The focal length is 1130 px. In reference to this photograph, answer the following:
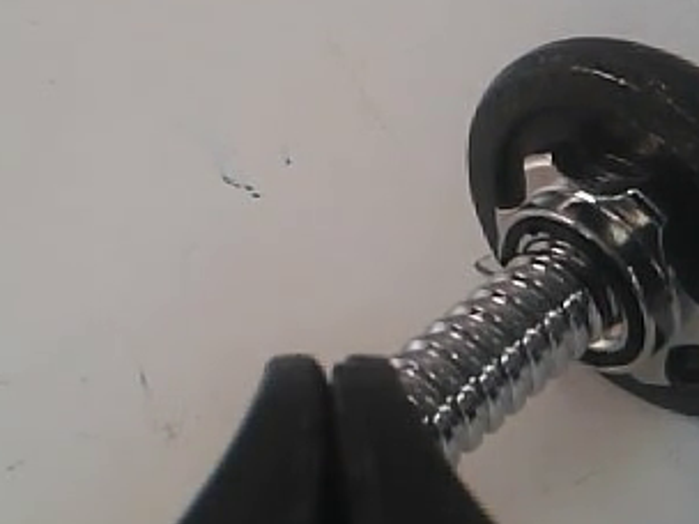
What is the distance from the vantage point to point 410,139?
0.33 m

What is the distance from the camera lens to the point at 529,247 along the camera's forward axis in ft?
0.79

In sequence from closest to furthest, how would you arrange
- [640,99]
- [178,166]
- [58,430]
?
[640,99] → [58,430] → [178,166]

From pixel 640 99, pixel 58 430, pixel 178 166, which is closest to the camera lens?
pixel 640 99

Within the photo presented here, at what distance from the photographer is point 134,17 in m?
0.38

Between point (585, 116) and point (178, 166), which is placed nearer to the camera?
point (585, 116)

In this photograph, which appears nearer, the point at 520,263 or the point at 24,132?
the point at 520,263

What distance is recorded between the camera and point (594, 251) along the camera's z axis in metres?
0.23

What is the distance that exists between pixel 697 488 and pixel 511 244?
0.07 m

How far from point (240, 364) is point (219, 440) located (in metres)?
0.02

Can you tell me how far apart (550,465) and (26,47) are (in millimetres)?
215

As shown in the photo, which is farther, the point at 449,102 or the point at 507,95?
the point at 449,102

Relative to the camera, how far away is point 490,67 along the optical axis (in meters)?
0.36

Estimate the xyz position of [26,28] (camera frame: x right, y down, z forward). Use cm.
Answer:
(-10.8, -7.8, 37.1)

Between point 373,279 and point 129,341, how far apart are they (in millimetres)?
64

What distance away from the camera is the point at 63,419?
0.887 feet

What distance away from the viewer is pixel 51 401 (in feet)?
0.90

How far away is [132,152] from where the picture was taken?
330 mm

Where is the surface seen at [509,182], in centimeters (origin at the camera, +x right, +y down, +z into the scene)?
(3.7, -1.8, 26.2)

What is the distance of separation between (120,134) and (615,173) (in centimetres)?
16.1

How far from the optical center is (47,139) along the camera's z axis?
33.4 centimetres

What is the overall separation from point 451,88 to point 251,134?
0.07 meters

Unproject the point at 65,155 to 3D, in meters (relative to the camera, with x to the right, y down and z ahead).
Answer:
(-0.084, -0.031, 0.329)
